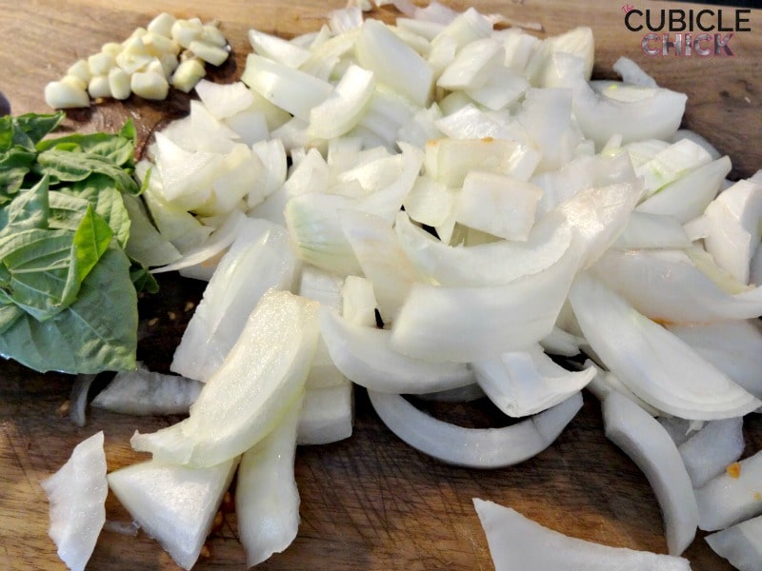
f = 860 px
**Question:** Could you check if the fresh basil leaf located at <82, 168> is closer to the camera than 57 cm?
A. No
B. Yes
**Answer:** B

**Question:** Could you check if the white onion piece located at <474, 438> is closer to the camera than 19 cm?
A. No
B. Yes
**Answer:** A

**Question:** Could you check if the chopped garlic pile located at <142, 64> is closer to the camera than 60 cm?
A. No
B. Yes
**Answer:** B

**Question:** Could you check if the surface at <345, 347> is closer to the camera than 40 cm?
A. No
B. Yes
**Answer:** B

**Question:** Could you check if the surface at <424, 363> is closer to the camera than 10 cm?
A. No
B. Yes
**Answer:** A

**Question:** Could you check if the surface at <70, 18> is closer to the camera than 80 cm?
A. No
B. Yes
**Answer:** B

